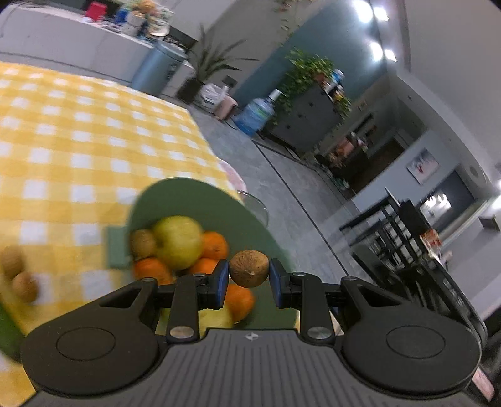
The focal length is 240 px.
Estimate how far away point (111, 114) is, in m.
0.33
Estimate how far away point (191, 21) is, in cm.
135.3
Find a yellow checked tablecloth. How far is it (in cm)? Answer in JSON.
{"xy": [78, 141], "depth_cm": 24.5}
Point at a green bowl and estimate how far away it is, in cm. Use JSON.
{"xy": [194, 197], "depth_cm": 24.9}
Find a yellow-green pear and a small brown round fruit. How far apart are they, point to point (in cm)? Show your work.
Yellow-green pear: pixel (178, 241), depth ~ 20.6 cm
Small brown round fruit: pixel (249, 268), depth ~ 12.9 cm
Gap across the image ~ 6.6 cm
Depth gap = 20.6 - 12.9 = 7.7 cm
Total distance = sqrt(gap across the image**2 + depth gap**2) = sqrt(6.6**2 + 7.7**2) = 10.1 cm
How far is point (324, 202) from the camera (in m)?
2.95
